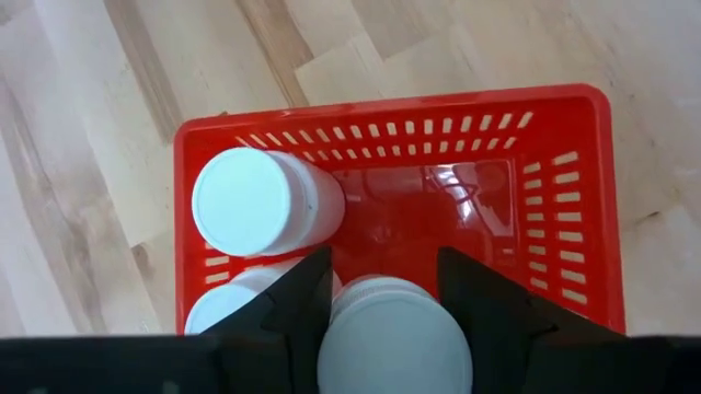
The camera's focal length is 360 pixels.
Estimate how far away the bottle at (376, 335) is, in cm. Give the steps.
Real size ≈ 3.0 cm
Edge pixels: (325, 335), (464, 335)
Size in pixels = 464 − 325 = 139 px
Depth = focal length × real size / size in pixels = 360 × 3.0 / 139 = 7.8 cm
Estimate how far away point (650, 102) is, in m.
0.163
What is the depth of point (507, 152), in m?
0.156
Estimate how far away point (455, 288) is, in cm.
9.0
